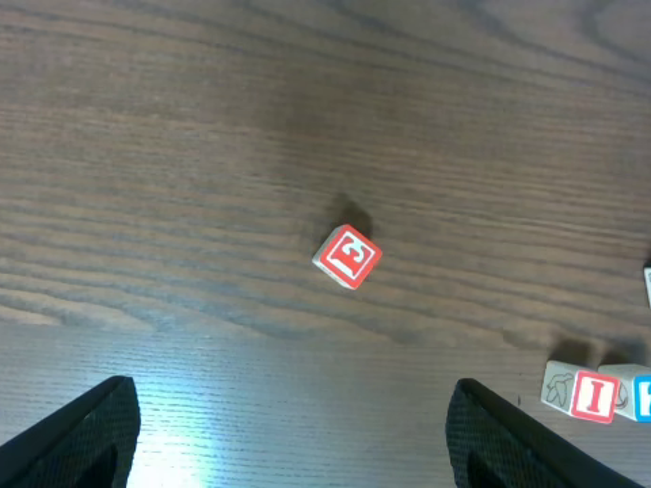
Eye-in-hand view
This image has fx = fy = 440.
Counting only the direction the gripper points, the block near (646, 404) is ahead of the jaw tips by fourteen centimetres.
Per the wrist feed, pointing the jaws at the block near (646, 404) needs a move down.
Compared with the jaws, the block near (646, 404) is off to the right.
